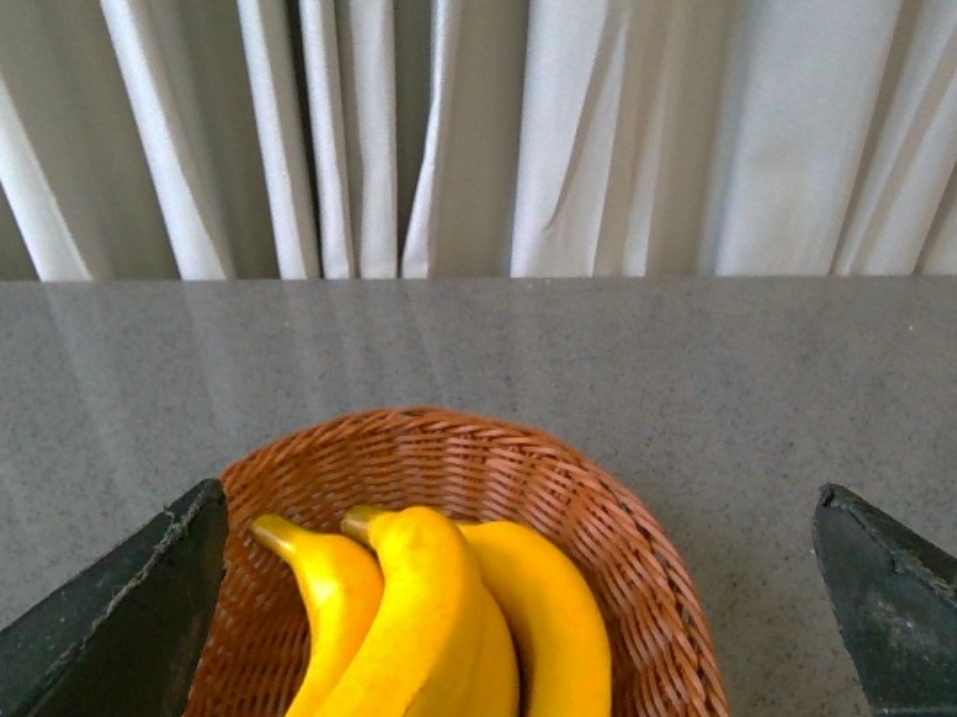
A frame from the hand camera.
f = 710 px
TCP advance needed to reach the brown basket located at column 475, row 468 (cm): 20.7
wrist-cam TCP alignment to the banana located at column 338, row 575 (cm; positive means right and up): -6.1, -16.5
the brown basket left/right from fingers (cm; positive means right): -0.2
